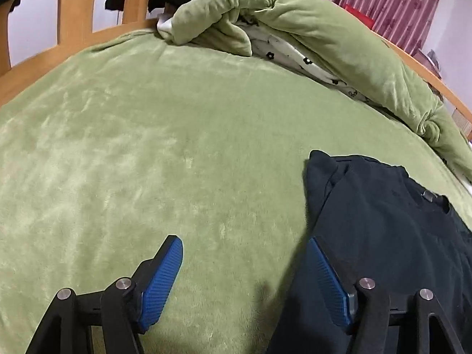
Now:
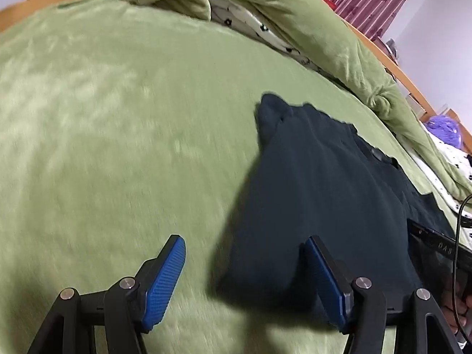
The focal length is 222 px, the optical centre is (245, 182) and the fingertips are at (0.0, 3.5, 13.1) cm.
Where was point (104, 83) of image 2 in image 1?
[144, 153]
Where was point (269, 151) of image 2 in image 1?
[316, 226]
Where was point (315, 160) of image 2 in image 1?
[362, 235]
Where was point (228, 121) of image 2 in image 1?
[275, 191]
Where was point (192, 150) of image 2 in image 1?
[237, 232]
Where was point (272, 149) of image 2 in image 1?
[319, 224]
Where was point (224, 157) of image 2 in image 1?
[269, 239]
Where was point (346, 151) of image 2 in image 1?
[394, 208]
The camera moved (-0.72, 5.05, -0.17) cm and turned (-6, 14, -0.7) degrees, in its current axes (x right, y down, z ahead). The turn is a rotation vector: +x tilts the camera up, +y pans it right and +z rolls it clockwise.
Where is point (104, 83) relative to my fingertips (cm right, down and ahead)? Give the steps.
In image 1: (144, 153)
Lens distortion: too large to triangulate
Depth by eye: about 18.2 cm
Right of the camera: about -14.8 cm
Down from the camera: about -10.4 cm
From the fingertips = (right, down, depth) - fingertips = (-14.8, -10.4, 18.2) - (0.0, 3.5, 13.1) = (-14.8, -13.9, 5.1) cm
Would closing now pinch that exact spot? no
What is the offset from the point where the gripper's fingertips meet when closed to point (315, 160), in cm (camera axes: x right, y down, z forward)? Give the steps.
In image 1: (362, 235)
Lens distortion: too large to triangulate
Depth by eye: about 20.7 cm
Right of the camera: about 6.8 cm
Down from the camera: about -2.2 cm
From the fingertips = (right, down, depth) - fingertips = (6.8, -2.2, 20.7) - (0.0, 3.5, 13.1) = (6.8, -5.7, 7.6) cm
Would closing now pinch that exact spot? no
